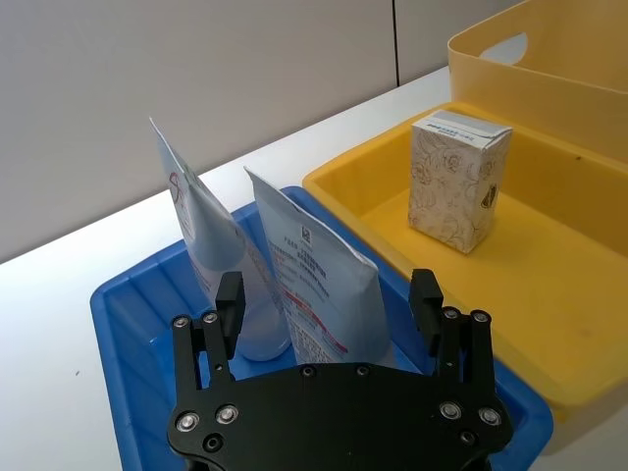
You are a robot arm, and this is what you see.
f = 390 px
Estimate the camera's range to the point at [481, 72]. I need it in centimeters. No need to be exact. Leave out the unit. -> 32
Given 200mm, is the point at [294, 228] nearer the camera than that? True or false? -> True.
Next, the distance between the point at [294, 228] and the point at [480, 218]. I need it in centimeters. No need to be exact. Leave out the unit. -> 20
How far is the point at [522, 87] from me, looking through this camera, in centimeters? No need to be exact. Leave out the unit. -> 30
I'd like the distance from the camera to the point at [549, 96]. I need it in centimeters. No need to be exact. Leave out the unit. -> 28
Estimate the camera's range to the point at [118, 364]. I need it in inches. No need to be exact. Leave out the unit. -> 9
